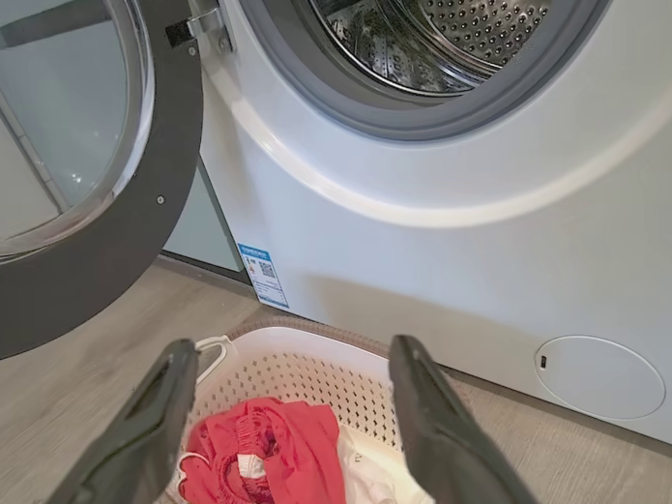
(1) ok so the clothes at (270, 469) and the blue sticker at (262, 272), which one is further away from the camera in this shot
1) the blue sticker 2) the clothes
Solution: 1
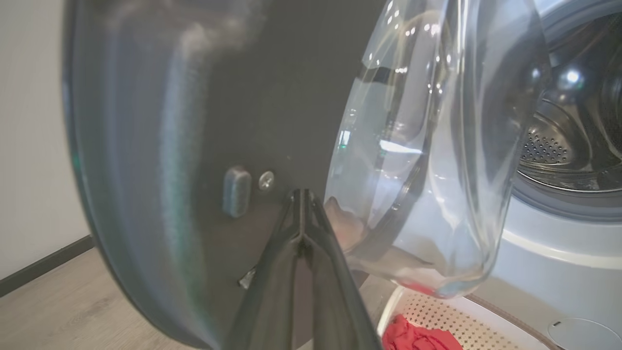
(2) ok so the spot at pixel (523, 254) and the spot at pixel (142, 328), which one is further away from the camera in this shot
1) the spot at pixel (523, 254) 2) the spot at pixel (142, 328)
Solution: 2
